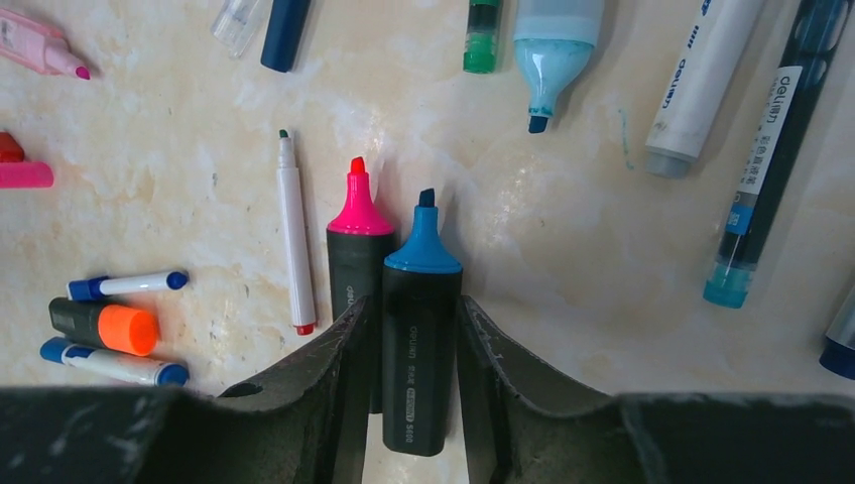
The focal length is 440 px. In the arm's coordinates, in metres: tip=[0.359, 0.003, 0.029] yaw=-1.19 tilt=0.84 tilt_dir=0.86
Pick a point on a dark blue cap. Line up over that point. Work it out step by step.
Dark blue cap: pixel (835, 352)
Where the gripper would land: (416, 305)
Offset right in the image: about 0.113 m
Offset up in the image: about 0.001 m
Image right, in the arm's axes = (cos(yaw), sin(yaw)) = (cos(-1.19), sin(-1.19)) = (0.372, -0.928)
Image up, in the arm's axes = (-sin(yaw), cos(yaw)) = (0.928, 0.372)
Move = offset right * image right + offset up * image up = 0.113 * (0.372, -0.928) + 0.001 * (0.928, 0.372) = (0.043, -0.104) m
Goal = tip + move = (0.359, 0.003) + (0.043, -0.104) = (0.402, -0.101) m
Distance to move = sqrt(0.043^2 + (-0.104)^2) = 0.113 m
Lined up already (within 0.02 m)? 0.113 >= 0.02, so no
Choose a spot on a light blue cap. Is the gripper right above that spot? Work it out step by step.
Light blue cap: pixel (728, 282)
Where the gripper would land: (416, 305)
Offset right in the image: about 0.089 m
Offset up in the image: about 0.016 m
Image right, in the arm's axes = (cos(yaw), sin(yaw)) = (cos(-1.19), sin(-1.19)) = (0.372, -0.928)
Image up, in the arm's axes = (-sin(yaw), cos(yaw)) = (0.928, 0.372)
Move = offset right * image right + offset up * image up = 0.089 * (0.372, -0.928) + 0.016 * (0.928, 0.372) = (0.048, -0.077) m
Goal = tip + move = (0.359, 0.003) + (0.048, -0.077) = (0.407, -0.074) m
Distance to move = sqrt(0.048^2 + (-0.077)^2) = 0.091 m
Lined up (within 0.02 m)? 0.091 >= 0.02, so no
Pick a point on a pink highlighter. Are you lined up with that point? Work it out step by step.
Pink highlighter: pixel (33, 44)
Where the gripper would land: (416, 305)
Offset right in the image: about -0.242 m
Offset up in the image: about 0.115 m
Image right, in the arm's axes = (cos(yaw), sin(yaw)) = (cos(-1.19), sin(-1.19)) = (0.372, -0.928)
Image up, in the arm's axes = (-sin(yaw), cos(yaw)) = (0.928, 0.372)
Move = offset right * image right + offset up * image up = -0.242 * (0.372, -0.928) + 0.115 * (0.928, 0.372) = (0.017, 0.267) m
Goal = tip + move = (0.359, 0.003) + (0.017, 0.267) = (0.376, 0.270) m
Distance to move = sqrt(0.017^2 + 0.267^2) = 0.268 m
Lined up (within 0.02 m)? 0.268 >= 0.02, so no
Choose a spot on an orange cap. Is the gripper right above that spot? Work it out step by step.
Orange cap: pixel (126, 323)
Where the gripper would land: (416, 305)
Offset right in the image: about -0.185 m
Offset up in the image: about -0.038 m
Image right, in the arm's axes = (cos(yaw), sin(yaw)) = (cos(-1.19), sin(-1.19)) = (0.372, -0.928)
Image up, in the arm's axes = (-sin(yaw), cos(yaw)) = (0.928, 0.372)
Move = offset right * image right + offset up * image up = -0.185 * (0.372, -0.928) + (-0.038) * (0.928, 0.372) = (-0.104, 0.158) m
Goal = tip + move = (0.359, 0.003) + (-0.104, 0.158) = (0.255, 0.161) m
Distance to move = sqrt((-0.104)^2 + 0.158^2) = 0.189 m
Lined up (within 0.02 m)? 0.189 >= 0.02, so no
